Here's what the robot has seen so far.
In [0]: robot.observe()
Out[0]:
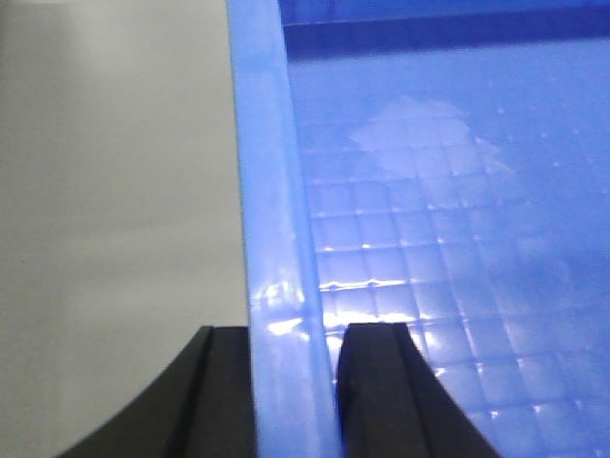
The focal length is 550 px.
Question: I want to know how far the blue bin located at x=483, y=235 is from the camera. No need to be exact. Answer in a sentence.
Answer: Along the camera's viewing axis, the blue bin located at x=483, y=235 is 12in out.

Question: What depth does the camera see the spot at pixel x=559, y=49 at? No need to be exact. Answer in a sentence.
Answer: The range from the camera to the spot at pixel x=559, y=49 is 14in.

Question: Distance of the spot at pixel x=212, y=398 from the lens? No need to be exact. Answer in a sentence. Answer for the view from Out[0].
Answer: Measured from the camera, the spot at pixel x=212, y=398 is 4in away.

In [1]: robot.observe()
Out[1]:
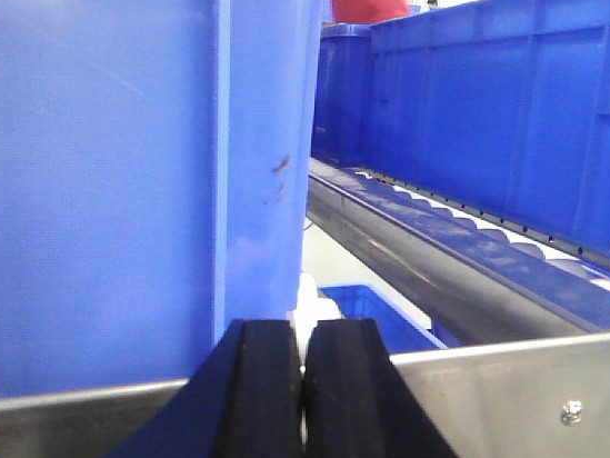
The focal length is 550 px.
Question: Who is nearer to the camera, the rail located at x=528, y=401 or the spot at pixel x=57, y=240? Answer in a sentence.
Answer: Looking at the rail located at x=528, y=401 and the spot at pixel x=57, y=240, the camera sits closer to the spot at pixel x=57, y=240.

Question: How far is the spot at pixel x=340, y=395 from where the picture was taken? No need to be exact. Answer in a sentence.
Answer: The photo places the spot at pixel x=340, y=395 at a depth of 3in.

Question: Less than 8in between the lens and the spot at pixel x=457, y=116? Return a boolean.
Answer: False

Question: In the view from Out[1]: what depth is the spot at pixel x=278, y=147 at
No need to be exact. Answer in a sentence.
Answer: From the lens, the spot at pixel x=278, y=147 is about 7in away.

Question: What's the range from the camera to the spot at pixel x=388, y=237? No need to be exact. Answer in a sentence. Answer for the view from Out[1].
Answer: The camera sees the spot at pixel x=388, y=237 at a depth of 15in.

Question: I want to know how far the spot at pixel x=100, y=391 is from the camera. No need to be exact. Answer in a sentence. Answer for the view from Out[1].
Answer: The distance between the lens and the spot at pixel x=100, y=391 is 6in.

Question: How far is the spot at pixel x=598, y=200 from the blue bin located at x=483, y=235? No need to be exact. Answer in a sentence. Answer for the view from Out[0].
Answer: Going straight from the spot at pixel x=598, y=200 to the blue bin located at x=483, y=235 covers 3in.

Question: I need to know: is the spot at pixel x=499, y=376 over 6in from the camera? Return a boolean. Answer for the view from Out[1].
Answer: True

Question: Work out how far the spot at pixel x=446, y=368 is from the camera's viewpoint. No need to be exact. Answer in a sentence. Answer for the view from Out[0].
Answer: The spot at pixel x=446, y=368 appears at a camera distance of 12in.

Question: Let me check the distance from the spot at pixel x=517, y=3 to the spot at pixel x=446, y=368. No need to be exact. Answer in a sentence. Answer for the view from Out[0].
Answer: The estimated distance from the spot at pixel x=446, y=368 to the spot at pixel x=517, y=3 is 10in.

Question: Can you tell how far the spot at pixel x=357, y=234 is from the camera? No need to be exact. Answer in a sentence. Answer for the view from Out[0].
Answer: The z-distance from the camera to the spot at pixel x=357, y=234 is 11in.

